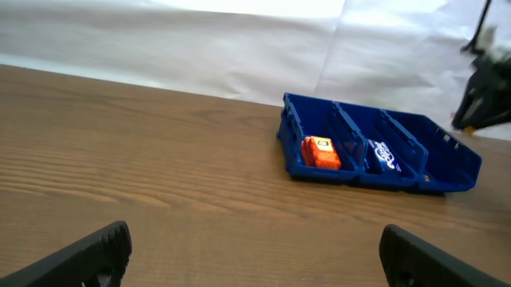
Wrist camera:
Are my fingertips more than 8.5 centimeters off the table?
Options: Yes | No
Yes

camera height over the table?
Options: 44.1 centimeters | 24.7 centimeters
24.7 centimeters

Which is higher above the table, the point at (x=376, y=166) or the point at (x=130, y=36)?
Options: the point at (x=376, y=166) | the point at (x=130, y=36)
the point at (x=130, y=36)

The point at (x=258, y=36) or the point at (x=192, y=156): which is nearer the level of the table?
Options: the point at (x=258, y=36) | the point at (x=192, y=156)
the point at (x=192, y=156)

